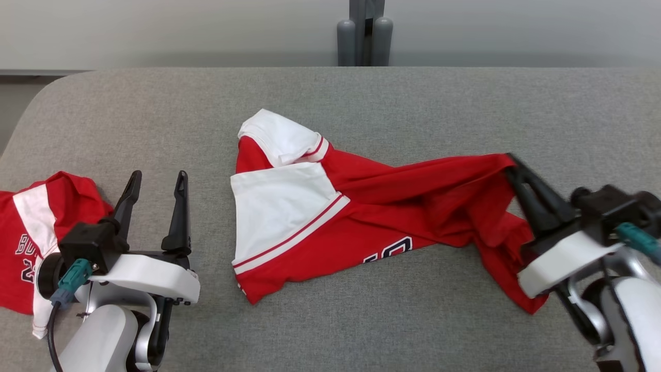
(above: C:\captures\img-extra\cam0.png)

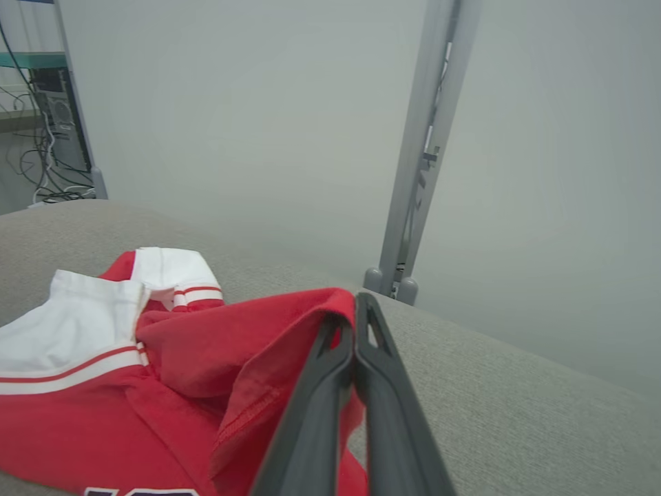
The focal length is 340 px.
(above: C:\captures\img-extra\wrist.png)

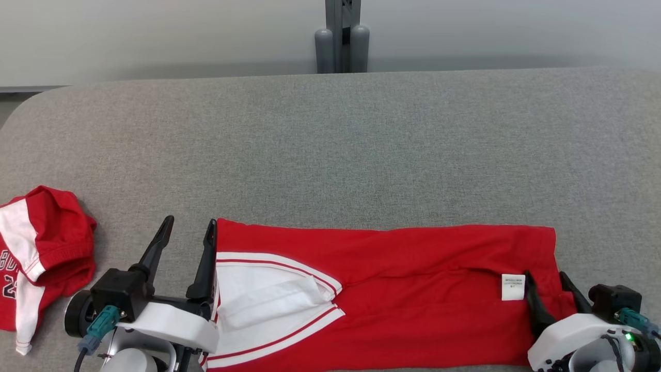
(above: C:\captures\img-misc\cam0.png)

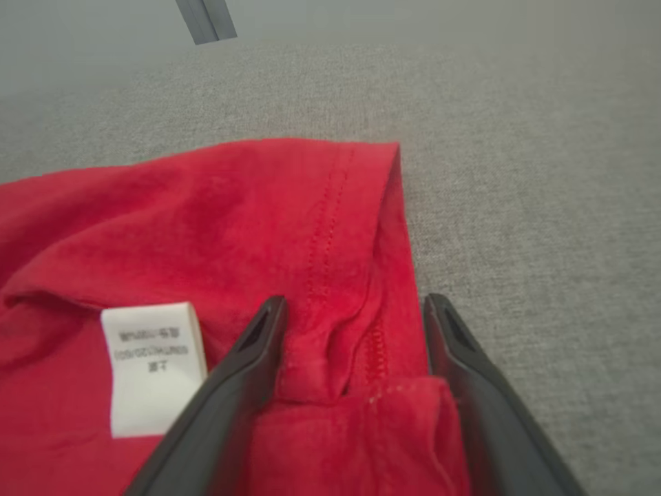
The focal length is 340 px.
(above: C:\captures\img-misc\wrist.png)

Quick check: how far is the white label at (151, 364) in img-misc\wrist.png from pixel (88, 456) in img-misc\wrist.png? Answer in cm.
3 cm.

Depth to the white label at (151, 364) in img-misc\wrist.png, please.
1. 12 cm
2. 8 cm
2

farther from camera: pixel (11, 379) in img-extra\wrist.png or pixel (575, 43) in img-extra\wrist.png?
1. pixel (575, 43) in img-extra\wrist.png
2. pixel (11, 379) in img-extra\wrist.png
1

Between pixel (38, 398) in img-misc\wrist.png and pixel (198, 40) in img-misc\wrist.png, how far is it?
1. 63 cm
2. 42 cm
1

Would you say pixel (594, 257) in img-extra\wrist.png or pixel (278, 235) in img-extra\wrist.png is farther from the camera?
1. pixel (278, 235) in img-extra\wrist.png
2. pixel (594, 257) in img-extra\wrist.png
1

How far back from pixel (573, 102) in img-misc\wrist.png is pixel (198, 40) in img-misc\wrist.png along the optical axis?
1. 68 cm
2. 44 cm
2

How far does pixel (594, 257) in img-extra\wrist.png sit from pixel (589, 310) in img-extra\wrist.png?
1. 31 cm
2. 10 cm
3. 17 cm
2

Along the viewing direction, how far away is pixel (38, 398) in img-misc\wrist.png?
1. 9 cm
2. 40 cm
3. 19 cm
1

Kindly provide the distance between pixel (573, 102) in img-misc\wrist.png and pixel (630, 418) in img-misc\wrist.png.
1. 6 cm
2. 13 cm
2

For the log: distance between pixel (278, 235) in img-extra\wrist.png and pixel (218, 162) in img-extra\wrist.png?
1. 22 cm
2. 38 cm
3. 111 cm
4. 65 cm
1

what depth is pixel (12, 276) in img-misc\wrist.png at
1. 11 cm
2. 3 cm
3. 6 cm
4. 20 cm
1

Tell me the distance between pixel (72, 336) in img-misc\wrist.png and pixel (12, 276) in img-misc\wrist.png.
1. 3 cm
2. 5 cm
1

